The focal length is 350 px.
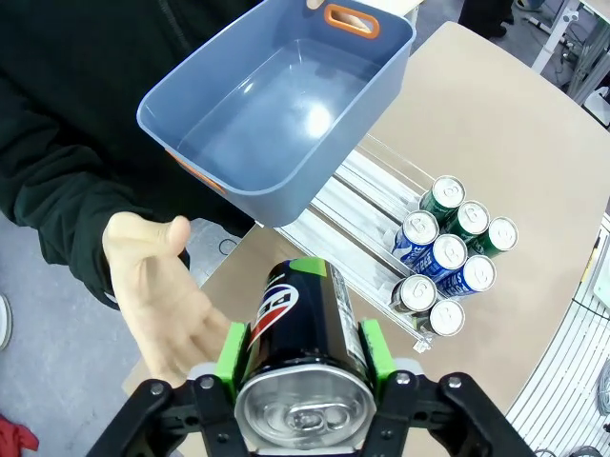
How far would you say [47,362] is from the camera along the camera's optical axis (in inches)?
56.28

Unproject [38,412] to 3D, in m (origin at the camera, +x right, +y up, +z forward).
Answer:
(-1.571, -1.071, 1.343)

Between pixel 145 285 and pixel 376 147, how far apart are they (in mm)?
538

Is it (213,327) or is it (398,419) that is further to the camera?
(213,327)

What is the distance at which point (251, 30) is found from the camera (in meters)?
0.381

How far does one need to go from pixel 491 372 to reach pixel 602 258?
0.521 meters

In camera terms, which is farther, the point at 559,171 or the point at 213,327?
the point at 559,171

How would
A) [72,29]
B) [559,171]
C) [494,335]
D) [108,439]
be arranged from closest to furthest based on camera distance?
[108,439] < [72,29] < [494,335] < [559,171]

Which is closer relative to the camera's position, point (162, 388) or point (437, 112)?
point (162, 388)

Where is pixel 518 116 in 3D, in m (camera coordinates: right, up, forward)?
(0.493, 0.264, 0.657)

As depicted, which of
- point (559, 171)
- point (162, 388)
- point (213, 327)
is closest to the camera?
point (162, 388)

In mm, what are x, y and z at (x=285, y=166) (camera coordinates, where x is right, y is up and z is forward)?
(-24, 74, 388)

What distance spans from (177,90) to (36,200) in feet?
0.685

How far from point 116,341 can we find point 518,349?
1661 millimetres

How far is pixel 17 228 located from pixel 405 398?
8.339 ft

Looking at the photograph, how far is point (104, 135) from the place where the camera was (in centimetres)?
40.9

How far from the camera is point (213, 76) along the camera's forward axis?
1.259 ft

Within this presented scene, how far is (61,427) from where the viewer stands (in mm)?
1318

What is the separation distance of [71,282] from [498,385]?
1.946 meters

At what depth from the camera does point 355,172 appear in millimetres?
642

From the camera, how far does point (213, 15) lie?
1.362 ft

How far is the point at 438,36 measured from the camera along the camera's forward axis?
0.739 m

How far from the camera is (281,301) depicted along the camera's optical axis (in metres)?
0.142
